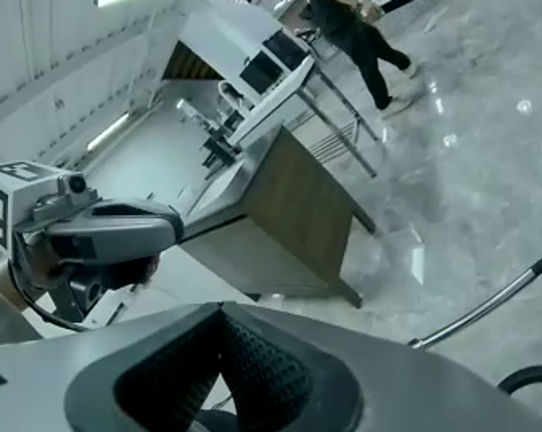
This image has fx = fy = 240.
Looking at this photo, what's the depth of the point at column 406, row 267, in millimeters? 1027
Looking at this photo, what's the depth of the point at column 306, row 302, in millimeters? 1299
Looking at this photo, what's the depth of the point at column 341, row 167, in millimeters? 1903
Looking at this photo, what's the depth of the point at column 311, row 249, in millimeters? 945
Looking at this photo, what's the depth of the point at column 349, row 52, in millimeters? 1558
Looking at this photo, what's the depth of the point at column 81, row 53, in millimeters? 1973
